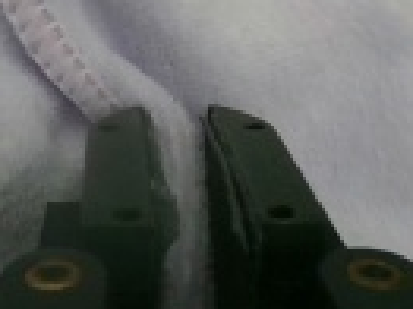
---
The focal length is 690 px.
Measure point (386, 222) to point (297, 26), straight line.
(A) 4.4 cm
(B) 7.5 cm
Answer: (A) 4.4 cm
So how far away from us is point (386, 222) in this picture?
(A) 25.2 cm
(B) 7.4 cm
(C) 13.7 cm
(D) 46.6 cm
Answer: (C) 13.7 cm
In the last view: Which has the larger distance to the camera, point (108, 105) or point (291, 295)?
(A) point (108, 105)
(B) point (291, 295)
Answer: (A) point (108, 105)
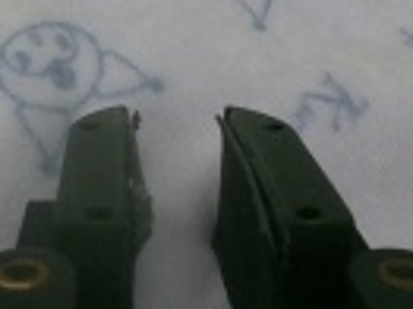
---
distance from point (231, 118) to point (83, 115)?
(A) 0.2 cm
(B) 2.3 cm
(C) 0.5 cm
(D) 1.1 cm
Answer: (B) 2.3 cm
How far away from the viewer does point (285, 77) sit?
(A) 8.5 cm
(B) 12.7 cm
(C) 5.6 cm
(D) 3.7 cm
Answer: (B) 12.7 cm
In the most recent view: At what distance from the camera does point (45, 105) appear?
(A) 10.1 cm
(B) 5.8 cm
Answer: (A) 10.1 cm
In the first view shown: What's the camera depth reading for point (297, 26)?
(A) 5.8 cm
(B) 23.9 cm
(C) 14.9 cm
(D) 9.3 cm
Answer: (C) 14.9 cm
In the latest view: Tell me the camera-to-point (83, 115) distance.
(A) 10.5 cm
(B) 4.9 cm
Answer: (A) 10.5 cm
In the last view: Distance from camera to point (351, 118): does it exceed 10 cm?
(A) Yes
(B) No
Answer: (A) Yes
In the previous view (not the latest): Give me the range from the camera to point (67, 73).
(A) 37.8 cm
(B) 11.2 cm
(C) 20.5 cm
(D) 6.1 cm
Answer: (B) 11.2 cm
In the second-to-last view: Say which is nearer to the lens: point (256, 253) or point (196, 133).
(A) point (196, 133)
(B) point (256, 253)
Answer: (B) point (256, 253)
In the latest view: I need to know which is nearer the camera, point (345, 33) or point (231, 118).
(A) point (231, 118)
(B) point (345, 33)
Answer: (A) point (231, 118)
